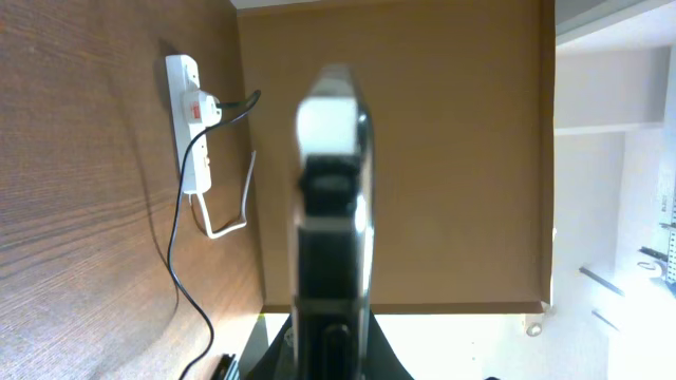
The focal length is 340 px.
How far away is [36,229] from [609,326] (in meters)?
3.449

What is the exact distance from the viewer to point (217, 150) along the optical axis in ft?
2.208

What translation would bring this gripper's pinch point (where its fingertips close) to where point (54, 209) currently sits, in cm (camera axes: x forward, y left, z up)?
(19.5, 24.2, 1.7)

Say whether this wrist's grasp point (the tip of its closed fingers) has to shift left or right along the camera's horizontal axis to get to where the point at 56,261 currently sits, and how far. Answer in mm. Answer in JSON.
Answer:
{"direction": "left", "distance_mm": 238}

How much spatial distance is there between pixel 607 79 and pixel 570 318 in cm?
176.4

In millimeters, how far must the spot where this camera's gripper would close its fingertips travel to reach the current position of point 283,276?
922

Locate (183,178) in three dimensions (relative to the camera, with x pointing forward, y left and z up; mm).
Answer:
(517, 235, 17)

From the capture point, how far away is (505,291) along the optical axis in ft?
3.072

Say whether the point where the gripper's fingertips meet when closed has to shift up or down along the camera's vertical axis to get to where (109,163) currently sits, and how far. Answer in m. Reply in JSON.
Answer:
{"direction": "up", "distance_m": 0.063}

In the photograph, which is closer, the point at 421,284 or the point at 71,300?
the point at 71,300

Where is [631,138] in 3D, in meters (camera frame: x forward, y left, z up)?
(2.332, -2.011, 0.355)

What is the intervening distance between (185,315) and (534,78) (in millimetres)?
944

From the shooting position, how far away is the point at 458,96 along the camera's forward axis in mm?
879

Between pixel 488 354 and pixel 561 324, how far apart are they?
60.5 centimetres

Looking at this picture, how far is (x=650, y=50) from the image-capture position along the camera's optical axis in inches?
85.44

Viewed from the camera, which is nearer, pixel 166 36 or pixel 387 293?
pixel 166 36

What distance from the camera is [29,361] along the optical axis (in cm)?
26.0

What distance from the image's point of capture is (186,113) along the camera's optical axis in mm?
491

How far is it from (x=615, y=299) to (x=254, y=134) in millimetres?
2989

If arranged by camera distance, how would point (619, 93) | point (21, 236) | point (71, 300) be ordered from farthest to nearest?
point (619, 93) → point (71, 300) → point (21, 236)

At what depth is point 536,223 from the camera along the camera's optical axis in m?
0.912

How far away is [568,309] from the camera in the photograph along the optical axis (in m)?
2.618

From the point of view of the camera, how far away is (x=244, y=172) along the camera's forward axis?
0.851 m

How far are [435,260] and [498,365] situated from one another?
237.7cm

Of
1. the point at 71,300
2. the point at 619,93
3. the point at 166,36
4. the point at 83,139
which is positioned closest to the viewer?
the point at 71,300

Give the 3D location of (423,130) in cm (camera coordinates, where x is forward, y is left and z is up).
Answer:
(89.3, -21.9, 15.6)

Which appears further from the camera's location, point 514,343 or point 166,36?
point 514,343
